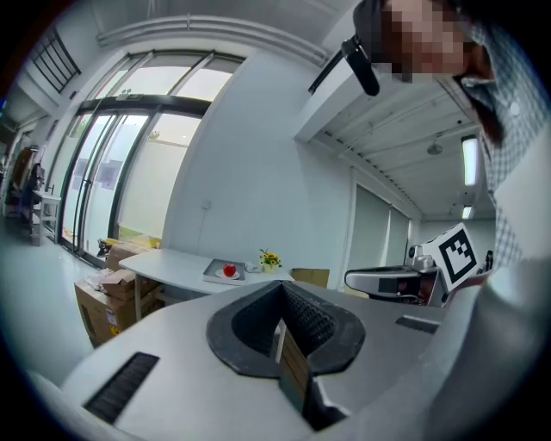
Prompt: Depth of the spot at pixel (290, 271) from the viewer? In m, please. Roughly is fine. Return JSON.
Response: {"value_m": 1.47}

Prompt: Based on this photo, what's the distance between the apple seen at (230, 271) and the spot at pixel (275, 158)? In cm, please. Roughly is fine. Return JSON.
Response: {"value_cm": 129}

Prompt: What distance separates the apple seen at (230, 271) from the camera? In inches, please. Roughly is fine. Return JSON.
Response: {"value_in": 29}

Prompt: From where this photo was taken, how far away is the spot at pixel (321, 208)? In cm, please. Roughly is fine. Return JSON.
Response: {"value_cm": 166}

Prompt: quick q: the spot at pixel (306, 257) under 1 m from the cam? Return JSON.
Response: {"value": false}

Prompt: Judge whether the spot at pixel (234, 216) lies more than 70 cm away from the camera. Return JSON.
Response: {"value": true}

